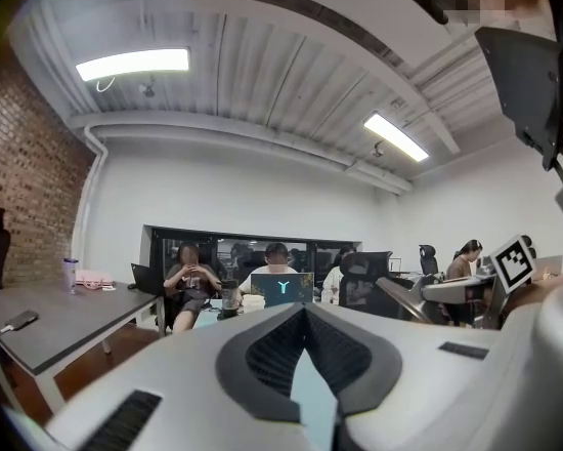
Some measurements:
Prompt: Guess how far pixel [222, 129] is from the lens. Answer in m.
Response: I'd estimate 1.448m.

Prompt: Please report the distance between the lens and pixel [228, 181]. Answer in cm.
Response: The camera is 202.5cm from pixel [228, 181].

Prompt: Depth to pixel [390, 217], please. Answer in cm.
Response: About 272.5cm.

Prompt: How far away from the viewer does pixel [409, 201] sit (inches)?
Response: It's roughly 95.4in from the lens.

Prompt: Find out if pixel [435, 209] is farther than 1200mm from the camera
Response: Yes.

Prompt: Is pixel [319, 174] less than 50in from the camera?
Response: No.

